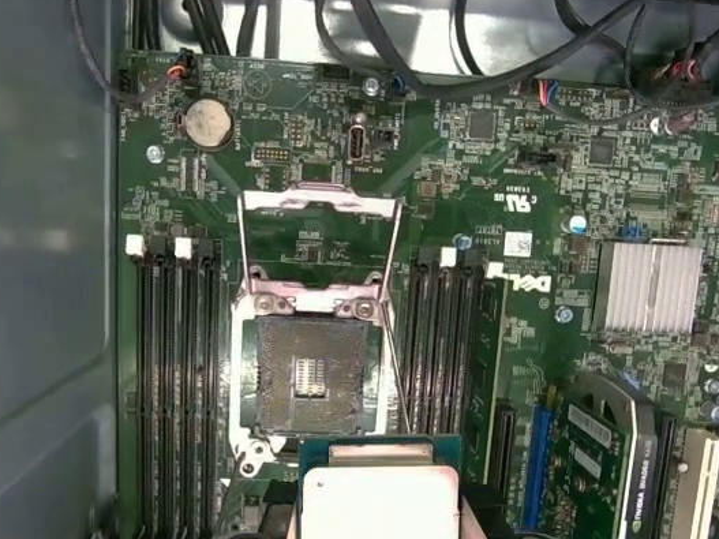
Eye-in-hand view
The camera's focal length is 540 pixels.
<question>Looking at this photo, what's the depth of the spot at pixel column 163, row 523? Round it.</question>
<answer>26 cm.</answer>
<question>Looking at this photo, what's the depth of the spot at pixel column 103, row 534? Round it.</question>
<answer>24 cm.</answer>
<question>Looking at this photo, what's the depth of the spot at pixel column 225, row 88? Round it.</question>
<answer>24 cm.</answer>
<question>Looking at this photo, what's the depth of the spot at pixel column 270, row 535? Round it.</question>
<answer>11 cm.</answer>
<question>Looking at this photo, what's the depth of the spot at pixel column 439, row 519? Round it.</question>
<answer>14 cm.</answer>
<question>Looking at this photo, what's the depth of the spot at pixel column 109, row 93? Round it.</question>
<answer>22 cm.</answer>
